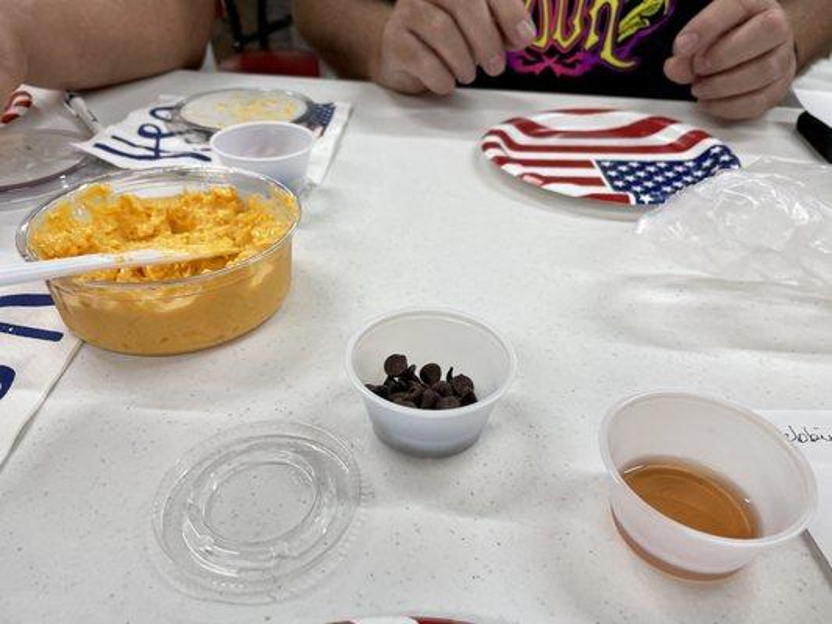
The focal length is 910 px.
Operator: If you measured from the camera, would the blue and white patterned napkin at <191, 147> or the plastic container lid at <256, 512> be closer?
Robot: plastic container lid
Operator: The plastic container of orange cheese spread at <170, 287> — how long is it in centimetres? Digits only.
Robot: 13.0
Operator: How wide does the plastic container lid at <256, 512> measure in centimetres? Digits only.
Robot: 7.1
